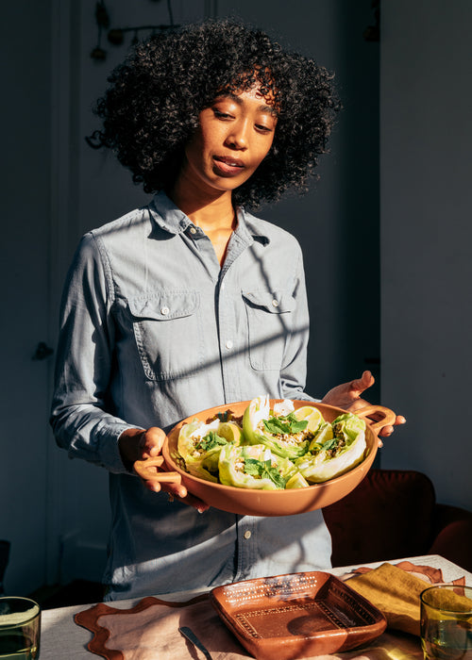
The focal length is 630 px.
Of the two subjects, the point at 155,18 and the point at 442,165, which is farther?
the point at 155,18

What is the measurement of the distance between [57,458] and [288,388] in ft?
6.48

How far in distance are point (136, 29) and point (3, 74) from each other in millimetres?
689

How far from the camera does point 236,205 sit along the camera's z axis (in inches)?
59.0

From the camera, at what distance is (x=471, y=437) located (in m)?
2.26

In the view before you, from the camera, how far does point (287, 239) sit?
147 centimetres

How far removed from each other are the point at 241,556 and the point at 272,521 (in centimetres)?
9

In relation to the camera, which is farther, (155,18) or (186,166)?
(155,18)

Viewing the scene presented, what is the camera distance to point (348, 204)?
281cm

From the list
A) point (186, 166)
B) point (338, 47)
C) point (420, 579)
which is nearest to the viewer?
point (420, 579)

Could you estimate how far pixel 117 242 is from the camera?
4.02 ft

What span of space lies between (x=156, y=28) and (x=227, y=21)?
5.95 ft

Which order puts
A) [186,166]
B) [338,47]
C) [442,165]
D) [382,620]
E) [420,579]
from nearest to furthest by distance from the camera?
[382,620], [420,579], [186,166], [442,165], [338,47]

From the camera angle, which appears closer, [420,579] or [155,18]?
[420,579]

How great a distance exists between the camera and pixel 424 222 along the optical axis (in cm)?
238

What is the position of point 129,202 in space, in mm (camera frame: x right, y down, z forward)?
(-521, -627, 3070)

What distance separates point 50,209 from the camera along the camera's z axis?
3.07 meters

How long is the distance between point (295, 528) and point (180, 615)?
1.17ft

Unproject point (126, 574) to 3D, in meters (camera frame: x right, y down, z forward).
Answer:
(-0.21, 0.48, 1.23)

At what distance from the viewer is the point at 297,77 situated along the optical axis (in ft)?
4.61

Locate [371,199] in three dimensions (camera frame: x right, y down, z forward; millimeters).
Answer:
(603, -582, 2787)

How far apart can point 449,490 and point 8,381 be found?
1917 millimetres

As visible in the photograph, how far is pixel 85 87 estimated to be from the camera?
306 centimetres
